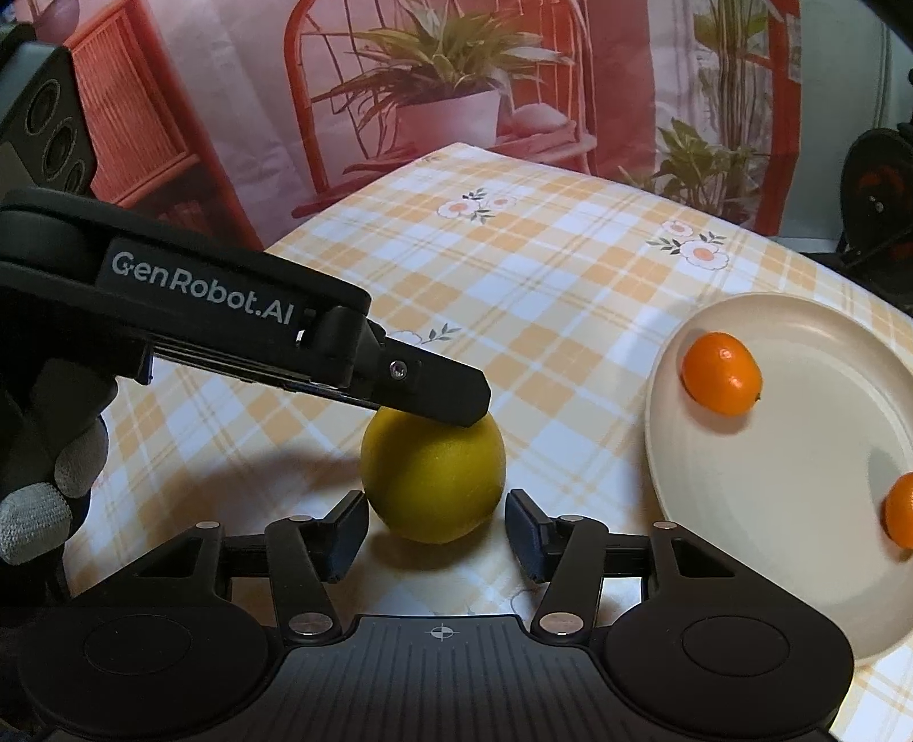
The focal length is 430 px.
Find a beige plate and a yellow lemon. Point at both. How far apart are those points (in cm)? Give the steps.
Beige plate: pixel (787, 485), depth ≈ 14.1 cm
Yellow lemon: pixel (432, 480), depth ≈ 12.2 cm
Difference across the image ≈ 16.1 cm
Depth difference = 14.1 - 12.2 = 1.9 cm
Straight-line distance = √(difference across the image² + depth difference²) = √(16.1² + 1.9²) = 16.2 cm
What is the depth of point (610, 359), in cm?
21.3
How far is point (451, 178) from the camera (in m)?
0.40
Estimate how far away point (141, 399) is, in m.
0.29
